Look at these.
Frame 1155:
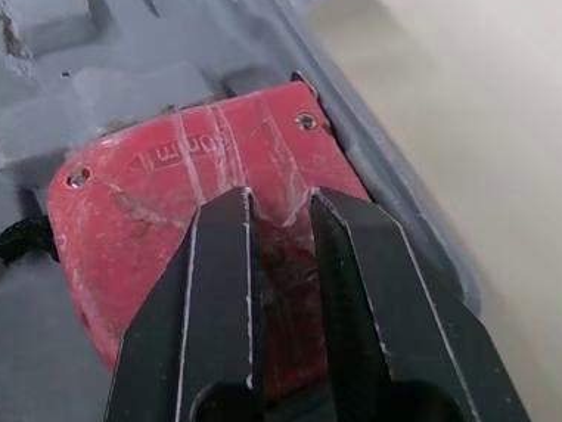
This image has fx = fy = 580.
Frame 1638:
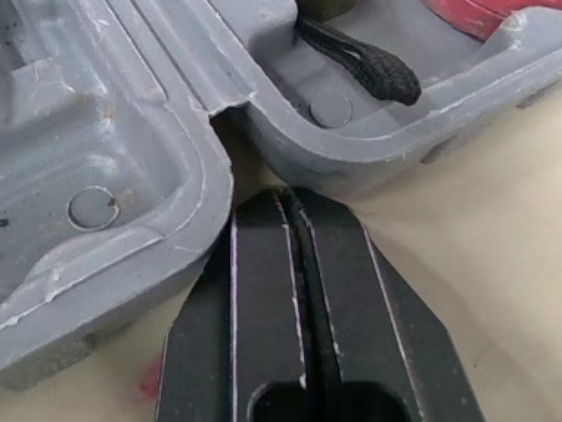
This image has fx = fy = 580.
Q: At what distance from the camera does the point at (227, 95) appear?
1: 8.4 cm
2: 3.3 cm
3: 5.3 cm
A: 1
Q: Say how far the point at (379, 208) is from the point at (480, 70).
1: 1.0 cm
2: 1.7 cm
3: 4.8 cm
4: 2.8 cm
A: 4
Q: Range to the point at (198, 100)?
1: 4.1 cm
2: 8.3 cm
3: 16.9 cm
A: 2
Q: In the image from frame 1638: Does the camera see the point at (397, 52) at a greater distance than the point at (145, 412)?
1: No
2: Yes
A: 2
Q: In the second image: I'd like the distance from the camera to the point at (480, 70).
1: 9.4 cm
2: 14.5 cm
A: 1
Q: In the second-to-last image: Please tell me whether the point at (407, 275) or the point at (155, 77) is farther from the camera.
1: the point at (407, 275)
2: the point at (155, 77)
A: 2
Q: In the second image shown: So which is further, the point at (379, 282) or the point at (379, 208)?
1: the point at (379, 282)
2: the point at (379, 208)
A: 2
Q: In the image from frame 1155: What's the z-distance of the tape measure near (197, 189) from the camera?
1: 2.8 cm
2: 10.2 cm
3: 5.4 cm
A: 2
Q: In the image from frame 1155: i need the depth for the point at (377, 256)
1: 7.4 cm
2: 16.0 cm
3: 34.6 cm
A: 1
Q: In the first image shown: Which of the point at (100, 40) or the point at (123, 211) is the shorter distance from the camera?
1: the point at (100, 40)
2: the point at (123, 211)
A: 2
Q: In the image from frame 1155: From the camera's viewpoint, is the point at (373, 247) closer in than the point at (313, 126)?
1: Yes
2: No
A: 1
